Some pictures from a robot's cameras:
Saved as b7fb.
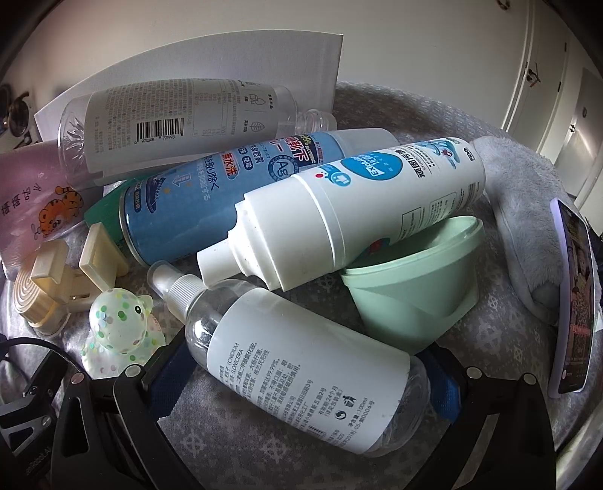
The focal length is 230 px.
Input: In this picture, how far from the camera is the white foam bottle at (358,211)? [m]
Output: 0.087
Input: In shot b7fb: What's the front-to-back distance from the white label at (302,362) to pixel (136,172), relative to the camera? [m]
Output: 0.041
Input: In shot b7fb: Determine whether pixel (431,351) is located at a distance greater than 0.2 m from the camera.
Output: no
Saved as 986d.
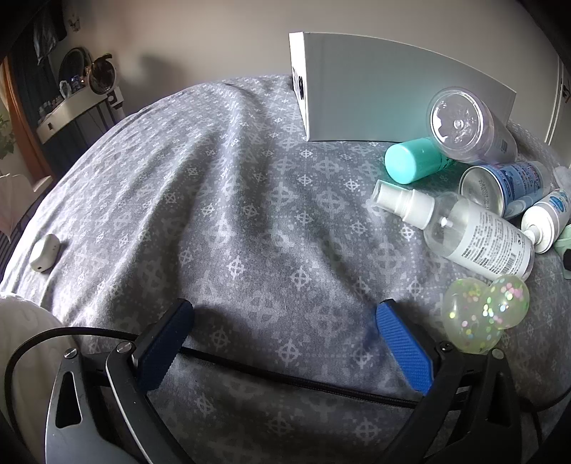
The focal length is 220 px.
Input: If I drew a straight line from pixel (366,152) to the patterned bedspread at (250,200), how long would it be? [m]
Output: 0.117
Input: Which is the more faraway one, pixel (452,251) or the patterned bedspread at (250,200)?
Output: patterned bedspread at (250,200)
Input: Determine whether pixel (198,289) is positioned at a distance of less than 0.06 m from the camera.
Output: no
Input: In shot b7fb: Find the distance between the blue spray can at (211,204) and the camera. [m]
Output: 0.112
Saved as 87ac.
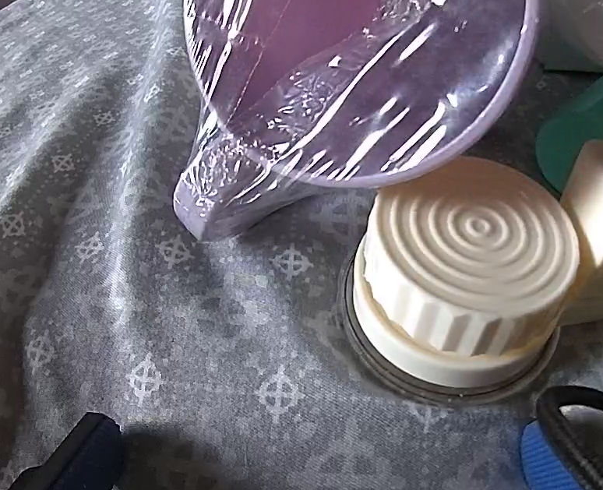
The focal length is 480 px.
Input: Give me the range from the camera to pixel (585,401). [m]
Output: 0.087
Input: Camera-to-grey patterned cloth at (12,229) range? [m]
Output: 0.143
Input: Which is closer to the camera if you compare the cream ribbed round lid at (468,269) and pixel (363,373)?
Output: cream ribbed round lid at (468,269)
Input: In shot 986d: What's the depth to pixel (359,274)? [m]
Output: 0.109
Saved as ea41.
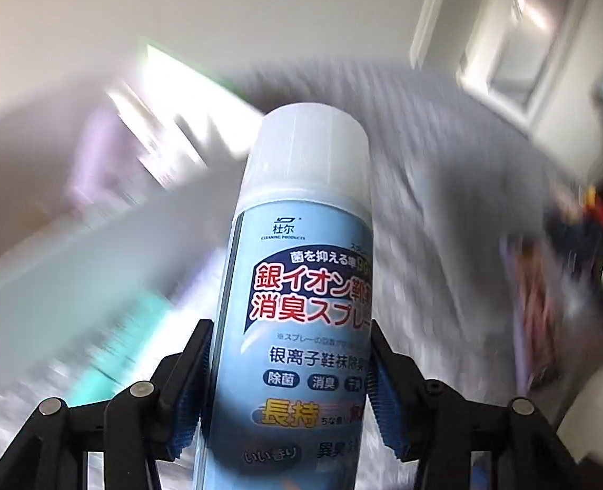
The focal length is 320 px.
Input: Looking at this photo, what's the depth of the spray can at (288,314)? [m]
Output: 0.086
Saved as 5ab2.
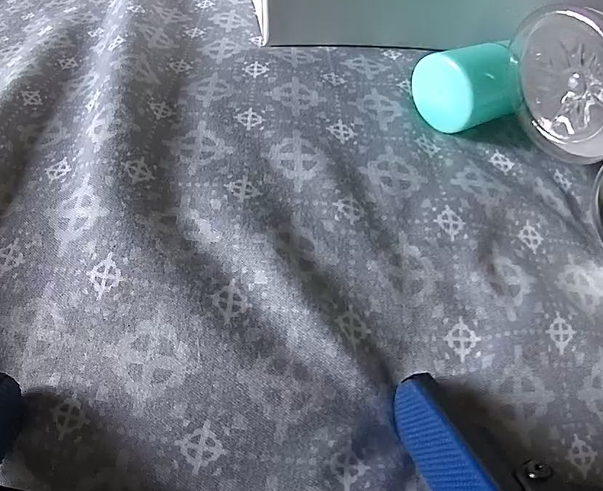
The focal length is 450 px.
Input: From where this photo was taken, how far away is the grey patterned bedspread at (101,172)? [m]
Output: 0.134
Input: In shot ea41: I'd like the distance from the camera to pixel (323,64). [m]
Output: 0.645
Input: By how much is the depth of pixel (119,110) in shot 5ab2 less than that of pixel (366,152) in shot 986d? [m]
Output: 0.027
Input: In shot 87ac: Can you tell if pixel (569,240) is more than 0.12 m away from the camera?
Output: no
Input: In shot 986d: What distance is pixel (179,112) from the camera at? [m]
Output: 0.310
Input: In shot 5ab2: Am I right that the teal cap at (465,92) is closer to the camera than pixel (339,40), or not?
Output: yes
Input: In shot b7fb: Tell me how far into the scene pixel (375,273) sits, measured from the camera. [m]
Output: 0.080
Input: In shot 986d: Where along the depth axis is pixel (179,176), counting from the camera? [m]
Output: 0.163
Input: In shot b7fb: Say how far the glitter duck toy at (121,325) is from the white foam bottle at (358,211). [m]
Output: 0.107
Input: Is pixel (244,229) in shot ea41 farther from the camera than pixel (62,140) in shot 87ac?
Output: no
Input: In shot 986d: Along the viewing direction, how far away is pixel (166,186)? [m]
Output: 0.155
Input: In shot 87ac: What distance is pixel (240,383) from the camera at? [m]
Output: 0.106
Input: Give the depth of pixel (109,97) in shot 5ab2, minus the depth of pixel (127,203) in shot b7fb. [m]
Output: 0.052
